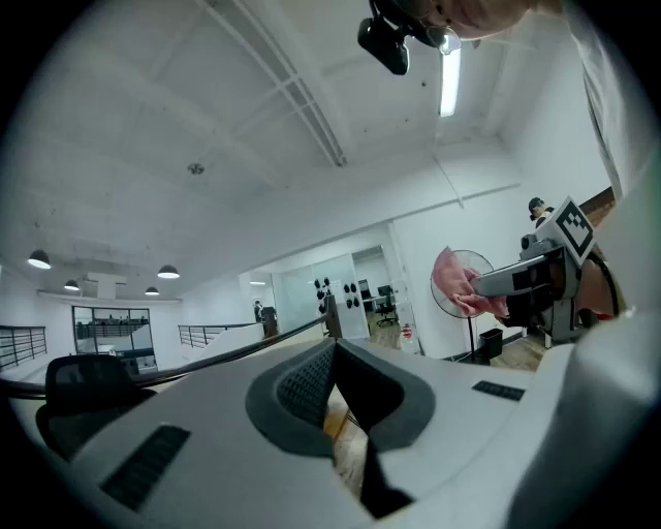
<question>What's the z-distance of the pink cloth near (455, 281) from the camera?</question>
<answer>approx. 14 centimeters</answer>
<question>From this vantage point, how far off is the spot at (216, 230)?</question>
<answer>approx. 352 centimeters</answer>
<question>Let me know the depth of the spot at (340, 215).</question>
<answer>approx. 243 centimeters</answer>
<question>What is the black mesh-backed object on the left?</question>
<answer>It is an office chair.</answer>
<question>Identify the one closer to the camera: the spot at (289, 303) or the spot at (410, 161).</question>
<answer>the spot at (410, 161)</answer>
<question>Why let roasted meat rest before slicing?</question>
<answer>Resting helps the meat keep its juices when it is cut.</answer>
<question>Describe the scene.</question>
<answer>This is a wide fisheye view of a bright, white-walled indoor space that looks like an office. A white surface with dark gripper parts fills the foreground, and a robotic device on the right holds a pink cloth. Behind are a black mesh chair, railings, glass partitions and a person partly visible at the top.</answer>
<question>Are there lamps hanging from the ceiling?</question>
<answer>Yes, several dome-shaped lamps hang on the left side of the room.</answer>
